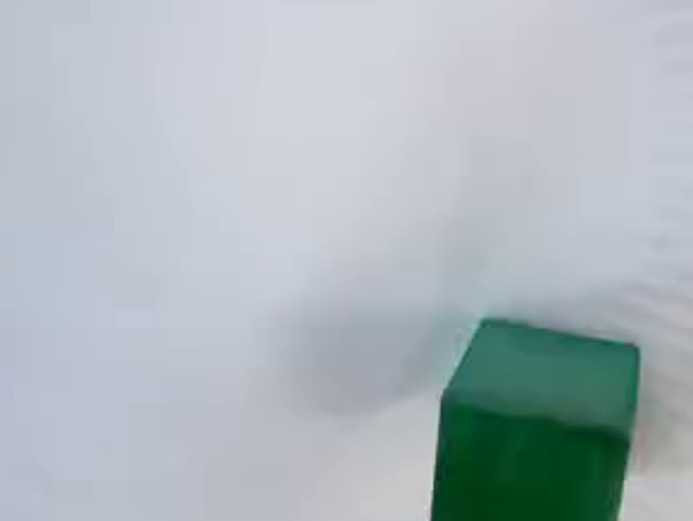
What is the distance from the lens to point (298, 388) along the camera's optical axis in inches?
4.97

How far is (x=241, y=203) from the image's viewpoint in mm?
116

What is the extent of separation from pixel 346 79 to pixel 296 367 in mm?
43

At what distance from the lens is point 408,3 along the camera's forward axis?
10.5 centimetres

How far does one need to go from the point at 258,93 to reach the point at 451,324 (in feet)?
0.139

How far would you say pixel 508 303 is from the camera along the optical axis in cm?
11.8

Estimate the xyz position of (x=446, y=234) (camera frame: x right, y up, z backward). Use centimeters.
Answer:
(1.4, 0.4, -11.6)

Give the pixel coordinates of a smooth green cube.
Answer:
[532, 450]

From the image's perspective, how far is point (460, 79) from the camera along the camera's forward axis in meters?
0.108

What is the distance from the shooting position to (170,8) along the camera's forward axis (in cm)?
10.7

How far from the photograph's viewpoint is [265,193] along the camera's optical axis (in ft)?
0.378

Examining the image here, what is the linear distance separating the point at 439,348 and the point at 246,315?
1.13 inches

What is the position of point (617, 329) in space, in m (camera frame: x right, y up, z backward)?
(0.038, -0.010, -0.113)

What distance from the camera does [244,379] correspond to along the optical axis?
0.415 feet

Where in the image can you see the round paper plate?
[222, 39]
